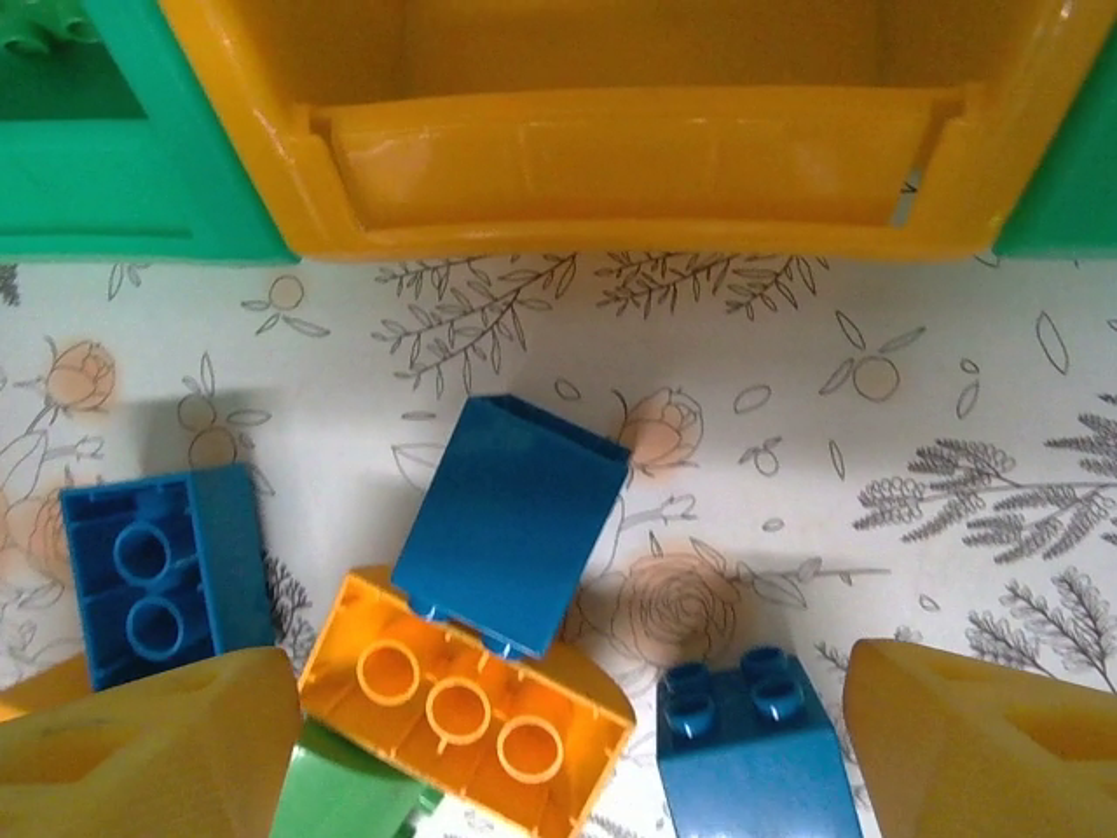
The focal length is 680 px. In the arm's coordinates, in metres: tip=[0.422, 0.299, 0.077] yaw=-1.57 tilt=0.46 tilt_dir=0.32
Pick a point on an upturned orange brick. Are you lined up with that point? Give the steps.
Upturned orange brick: pixel (463, 718)
Where the gripper would land: (609, 576)
Error right in the picture ~ -0.028 m
Error up in the picture ~ -0.025 m
Picture right, in the arm's axes = (cos(yaw), sin(yaw)) = (cos(-1.57), sin(-1.57)) = (0.001, -1.000)
Picture up, in the arm's axes = (-sin(yaw), cos(yaw)) = (1.000, 0.001)
Move = error right * picture right + error up * picture up = -0.028 * (0.001, -1.000) + (-0.025) * (1.000, 0.001) = (-0.025, 0.028) m
Target = tip + move = (0.422, 0.299) + (-0.025, 0.028) = (0.397, 0.327) m
Length of the move = sqrt((-0.025)**2 + 0.028**2) = 0.038 m
Lined up (within 0.02 m)? 0.038 >= 0.02, so no
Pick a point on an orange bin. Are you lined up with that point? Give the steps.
Orange bin: pixel (629, 157)
Where the gripper would land: (609, 576)
Error right in the picture ~ 0.008 m
Error up in the picture ~ 0.076 m
Picture right, in the arm's axes = (cos(yaw), sin(yaw)) = (cos(-1.57), sin(-1.57)) = (0.001, -1.000)
Picture up, in the arm's axes = (-sin(yaw), cos(yaw)) = (1.000, 0.001)
Move = error right * picture right + error up * picture up = 0.008 * (0.001, -1.000) + 0.076 * (1.000, 0.001) = (0.076, -0.008) m
Target = tip + move = (0.422, 0.299) + (0.076, -0.008) = (0.498, 0.291) m
Length of the move = sqrt(0.076**2 + (-0.008)**2) = 0.076 m
Lined up (within 0.02 m)? 0.076 >= 0.02, so no
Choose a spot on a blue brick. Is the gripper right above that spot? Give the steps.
Blue brick: pixel (510, 524)
Where the gripper would land: (609, 576)
Error right in the picture ~ -0.015 m
Error up in the picture ~ 0.016 m
Picture right, in the arm's axes = (cos(yaw), sin(yaw)) = (cos(-1.57), sin(-1.57)) = (0.001, -1.000)
Picture up, in the arm's axes = (-sin(yaw), cos(yaw)) = (1.000, 0.001)
Move = error right * picture right + error up * picture up = -0.015 * (0.001, -1.000) + 0.016 * (1.000, 0.001) = (0.016, 0.015) m
Target = tip + move = (0.422, 0.299) + (0.016, 0.015) = (0.438, 0.314) m
Length of the move = sqrt(0.016**2 + 0.015**2) = 0.022 m
Lined up (within 0.02 m)? 0.022 >= 0.02, so no
